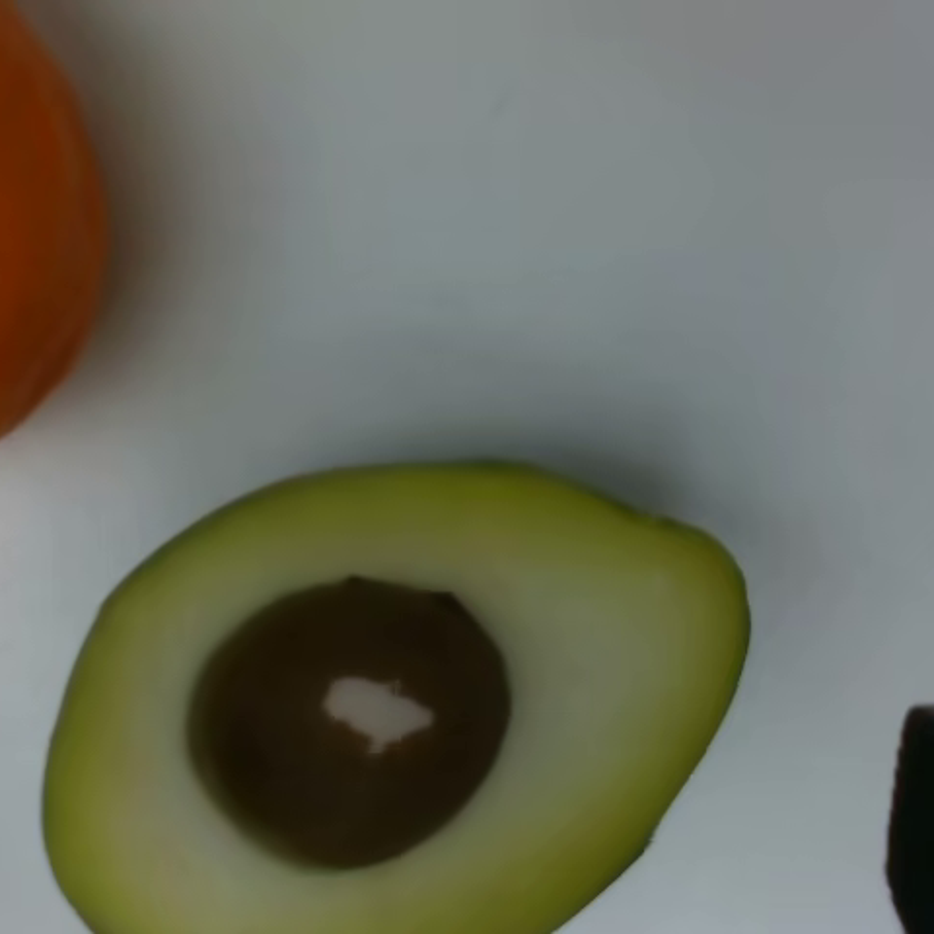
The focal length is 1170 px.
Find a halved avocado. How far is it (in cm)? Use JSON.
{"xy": [399, 703], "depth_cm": 14.0}
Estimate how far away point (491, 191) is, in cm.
16.8
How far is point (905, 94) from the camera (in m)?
0.165
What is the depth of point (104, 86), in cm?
16.6
